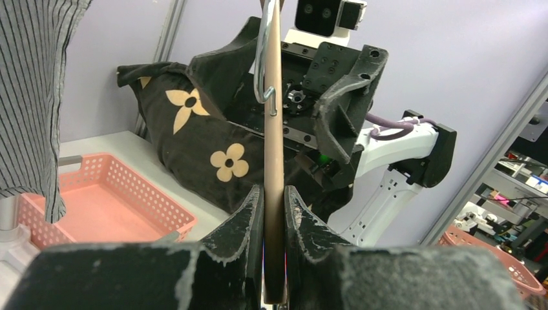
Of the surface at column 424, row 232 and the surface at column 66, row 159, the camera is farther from the surface at column 424, row 232.
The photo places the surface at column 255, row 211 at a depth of 11 cm.
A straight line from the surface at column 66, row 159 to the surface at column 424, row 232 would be 96 cm long.
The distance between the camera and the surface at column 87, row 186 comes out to 64 cm.
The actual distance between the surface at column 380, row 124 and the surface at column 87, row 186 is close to 65 cm.
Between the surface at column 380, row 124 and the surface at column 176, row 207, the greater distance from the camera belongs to the surface at column 176, row 207.
